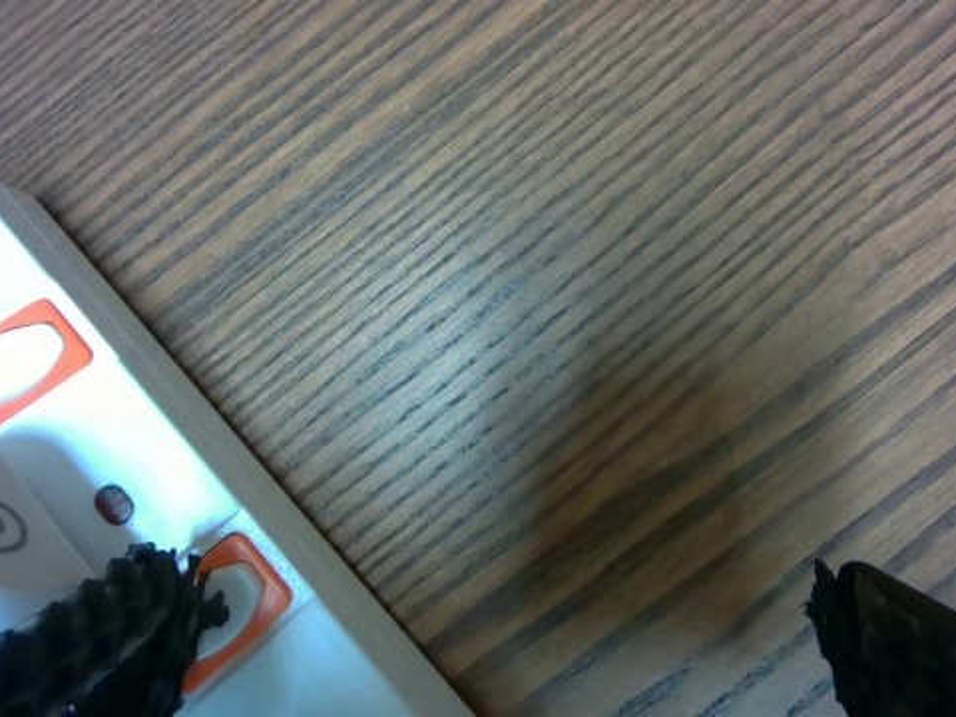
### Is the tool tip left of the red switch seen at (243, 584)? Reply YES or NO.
NO

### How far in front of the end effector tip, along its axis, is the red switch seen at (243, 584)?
approximately 1.0 centimetres

